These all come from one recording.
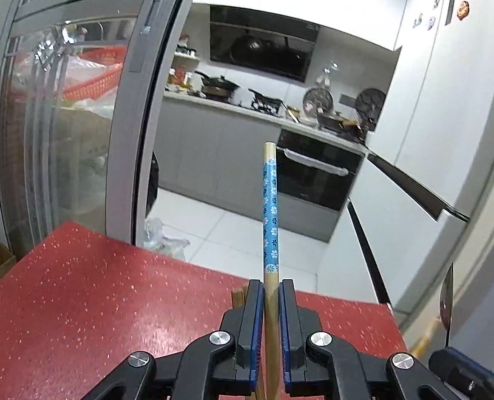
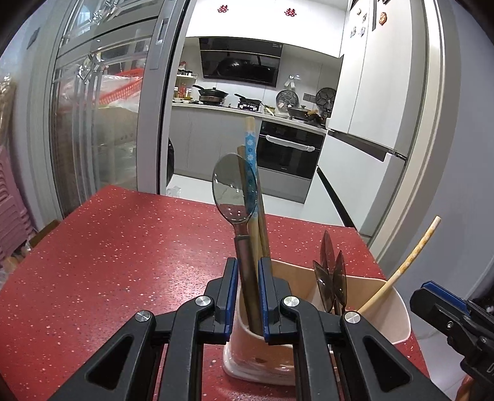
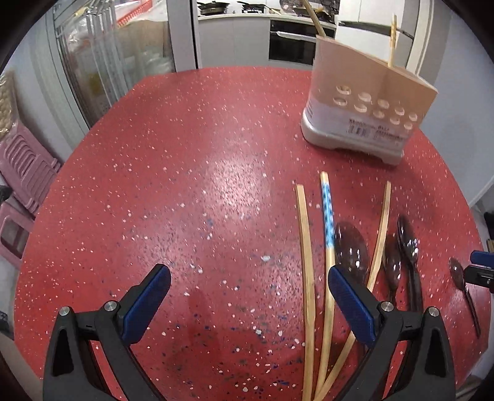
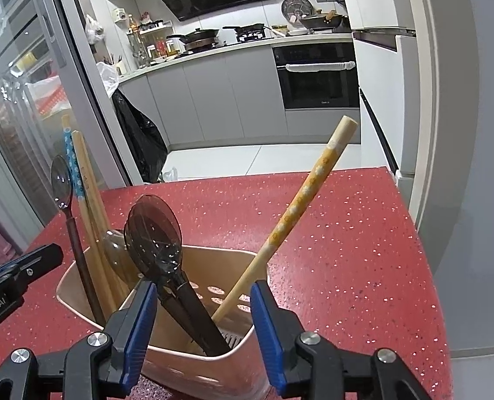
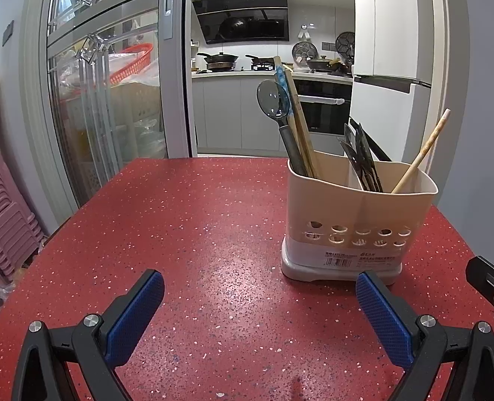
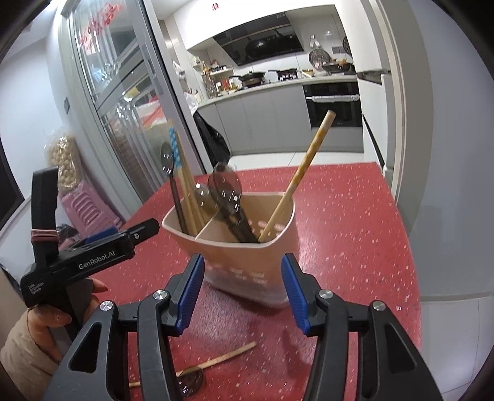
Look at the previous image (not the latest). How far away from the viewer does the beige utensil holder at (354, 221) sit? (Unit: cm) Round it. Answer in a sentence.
I'd say 20cm.

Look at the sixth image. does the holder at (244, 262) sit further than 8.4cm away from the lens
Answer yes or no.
yes

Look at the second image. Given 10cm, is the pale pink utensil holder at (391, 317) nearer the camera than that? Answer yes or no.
no

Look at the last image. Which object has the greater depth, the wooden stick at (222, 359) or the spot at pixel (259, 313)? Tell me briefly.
the spot at pixel (259, 313)

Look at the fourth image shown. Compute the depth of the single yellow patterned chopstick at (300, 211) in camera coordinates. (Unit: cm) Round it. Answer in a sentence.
The depth is 14cm.

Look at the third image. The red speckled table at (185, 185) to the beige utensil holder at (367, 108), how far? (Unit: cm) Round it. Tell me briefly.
Around 21cm.

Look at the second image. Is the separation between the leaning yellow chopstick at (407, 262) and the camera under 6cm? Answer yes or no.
no

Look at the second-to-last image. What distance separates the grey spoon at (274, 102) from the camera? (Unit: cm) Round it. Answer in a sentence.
The depth is 23cm.

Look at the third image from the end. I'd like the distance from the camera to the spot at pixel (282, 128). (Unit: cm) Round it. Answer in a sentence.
I'd say 191cm.

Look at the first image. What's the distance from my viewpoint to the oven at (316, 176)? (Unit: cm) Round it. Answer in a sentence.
It's 181cm away.

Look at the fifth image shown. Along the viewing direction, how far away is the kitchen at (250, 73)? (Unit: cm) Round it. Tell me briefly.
171cm, roughly.

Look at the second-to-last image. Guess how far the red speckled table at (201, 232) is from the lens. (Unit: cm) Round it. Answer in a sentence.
The red speckled table at (201, 232) sits about 34cm away.

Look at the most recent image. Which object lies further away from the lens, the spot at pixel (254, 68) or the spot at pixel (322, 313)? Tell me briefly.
The spot at pixel (254, 68), I'd say.

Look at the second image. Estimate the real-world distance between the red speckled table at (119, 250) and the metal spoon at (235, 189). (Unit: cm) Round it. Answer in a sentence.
The distance is about 28cm.

